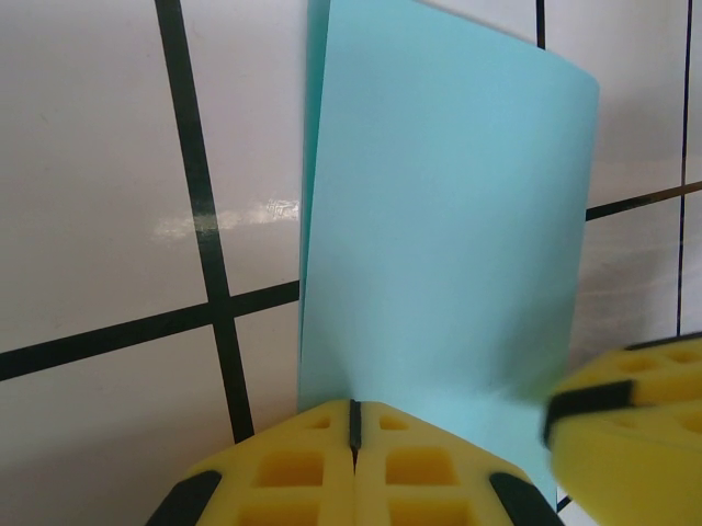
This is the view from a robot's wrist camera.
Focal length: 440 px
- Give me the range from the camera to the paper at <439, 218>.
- 4.1in
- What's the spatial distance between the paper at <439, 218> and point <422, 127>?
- 0.8in
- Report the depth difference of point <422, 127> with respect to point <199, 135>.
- 1.0in
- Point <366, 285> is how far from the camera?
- 3.7in
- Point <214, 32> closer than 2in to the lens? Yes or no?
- No
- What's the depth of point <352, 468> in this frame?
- 2.6in
